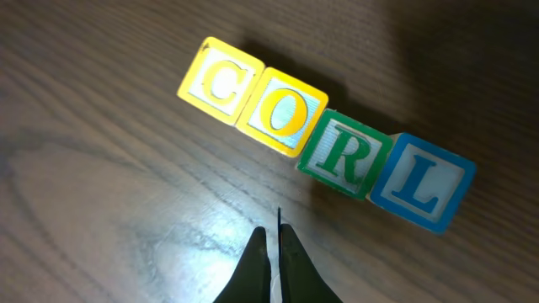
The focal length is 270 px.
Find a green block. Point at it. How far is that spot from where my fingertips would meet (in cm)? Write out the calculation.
Where the fingertips would meet: at (266, 250), depth ~ 9.5 cm
Green block: at (343, 158), depth ~ 10.7 cm
Forward = object depth - fingertip depth = 10.7 - 9.5 = 1.2 cm
Right of the fingertips ~ 3.0 cm
Down from the fingertips ~ -3.2 cm
Straight-line distance = sqrt(forward**2 + right**2 + down**2) = sqrt(1.2**2 + 3.0**2 + (-3.2)**2) = 4.5 cm
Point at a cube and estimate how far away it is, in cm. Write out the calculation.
Location: (225, 71)
Opposite edges: (204, 110), (236, 49)
Size in the image = sqrt((236 - 204)**2 + (110 - 49)**2) = 69 px
True size ~ 2.9 cm
Distance from the camera = focal length * true size / size in the image = 270 * 2.9 / 69 = 11.3 cm
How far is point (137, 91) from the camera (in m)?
0.153
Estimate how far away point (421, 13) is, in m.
0.130
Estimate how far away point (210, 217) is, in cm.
14.6
